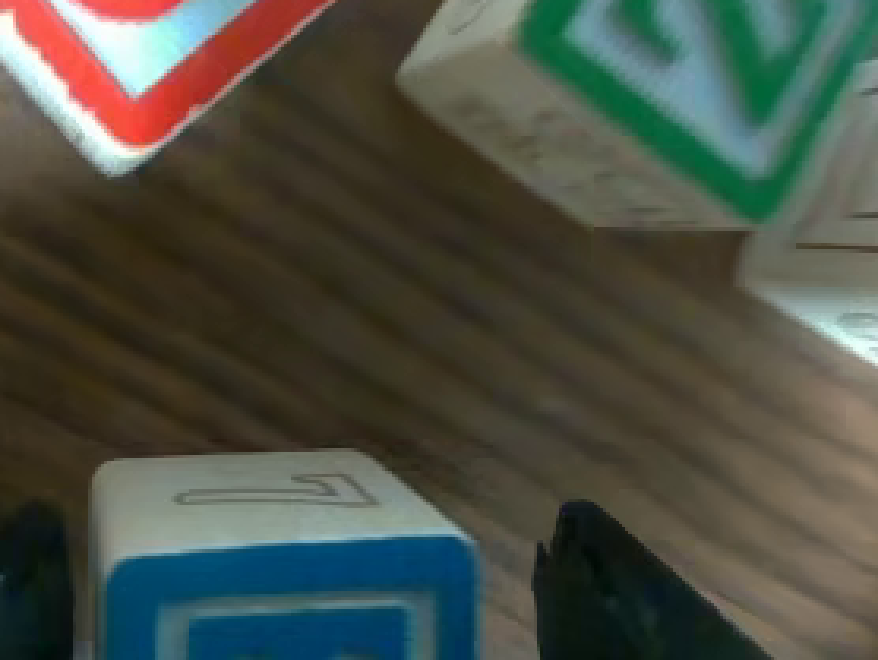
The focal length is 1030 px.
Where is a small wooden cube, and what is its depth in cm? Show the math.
Pixel: (285, 576)
Endpoints: (99, 609), (475, 609)
Apparent span = 475 - 99 = 376 px
True span ≈ 2.9 cm
Distance from the camera = focal length · true span / apparent span = 1030 · 2.9 / 376 = 7.9 cm
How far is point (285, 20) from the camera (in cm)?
8.1
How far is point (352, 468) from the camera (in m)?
0.103
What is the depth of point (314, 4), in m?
0.081
